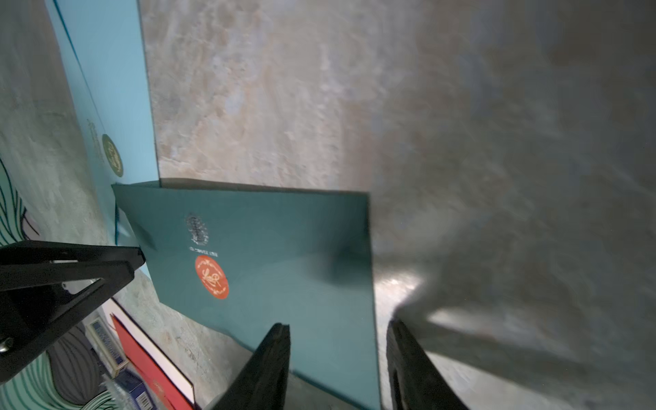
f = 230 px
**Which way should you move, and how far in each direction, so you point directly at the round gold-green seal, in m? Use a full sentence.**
In its own frame, the gripper should go toward the round gold-green seal by 0.169m left and 0.040m up.

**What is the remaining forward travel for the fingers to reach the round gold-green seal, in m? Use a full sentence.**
In the pointing direction, the distance still to close between the jaws and the round gold-green seal is 0.106m.

